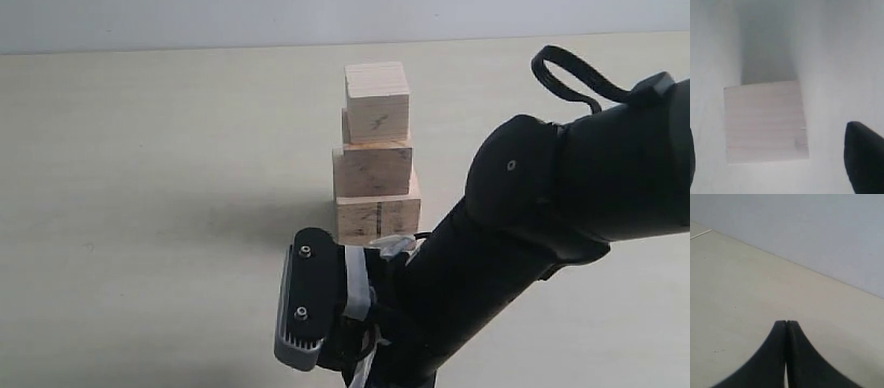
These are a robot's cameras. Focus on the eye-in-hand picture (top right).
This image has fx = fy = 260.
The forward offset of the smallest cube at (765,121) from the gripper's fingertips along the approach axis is 0.5 in.
